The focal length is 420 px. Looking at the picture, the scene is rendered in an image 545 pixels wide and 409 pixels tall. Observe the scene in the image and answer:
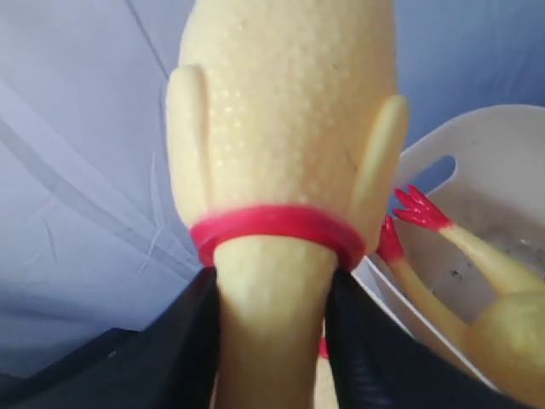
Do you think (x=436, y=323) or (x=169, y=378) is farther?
(x=436, y=323)

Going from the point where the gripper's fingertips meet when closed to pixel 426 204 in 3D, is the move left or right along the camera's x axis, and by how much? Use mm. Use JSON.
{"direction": "right", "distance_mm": 117}

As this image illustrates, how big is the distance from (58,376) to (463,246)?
76.7cm

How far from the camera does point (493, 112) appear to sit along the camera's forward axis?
32.9 centimetres

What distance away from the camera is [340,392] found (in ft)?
0.330

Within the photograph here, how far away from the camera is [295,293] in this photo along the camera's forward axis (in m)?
0.093

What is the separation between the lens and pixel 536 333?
225mm

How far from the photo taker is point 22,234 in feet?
1.547

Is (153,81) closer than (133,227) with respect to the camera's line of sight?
Yes

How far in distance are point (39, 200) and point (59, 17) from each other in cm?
19.3

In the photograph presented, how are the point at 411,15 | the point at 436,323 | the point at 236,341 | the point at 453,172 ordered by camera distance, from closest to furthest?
the point at 236,341
the point at 436,323
the point at 453,172
the point at 411,15

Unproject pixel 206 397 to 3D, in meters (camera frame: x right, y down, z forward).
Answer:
(-0.015, 0.049, 0.098)

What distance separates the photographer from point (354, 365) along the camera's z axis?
0.086 meters

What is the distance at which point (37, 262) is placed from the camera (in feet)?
1.654

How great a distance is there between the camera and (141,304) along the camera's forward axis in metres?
0.601

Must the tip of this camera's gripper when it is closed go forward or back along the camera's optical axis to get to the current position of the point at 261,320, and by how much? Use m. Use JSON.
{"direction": "back", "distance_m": 0.028}

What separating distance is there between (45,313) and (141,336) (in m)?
0.629

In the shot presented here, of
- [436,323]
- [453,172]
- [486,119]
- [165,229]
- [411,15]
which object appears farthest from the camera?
[165,229]

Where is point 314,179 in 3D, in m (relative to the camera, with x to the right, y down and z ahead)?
(0.009, -0.001, 0.092)

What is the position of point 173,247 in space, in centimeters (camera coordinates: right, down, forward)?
(-12.6, 8.0, 54.2)

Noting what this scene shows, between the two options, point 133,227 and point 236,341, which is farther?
point 133,227

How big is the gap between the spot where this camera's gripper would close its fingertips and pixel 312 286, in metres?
0.027

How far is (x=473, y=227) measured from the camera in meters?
0.398

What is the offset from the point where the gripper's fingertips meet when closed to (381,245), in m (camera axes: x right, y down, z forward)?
(0.078, 0.012, 0.185)

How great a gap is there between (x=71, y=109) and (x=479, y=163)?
0.377 meters
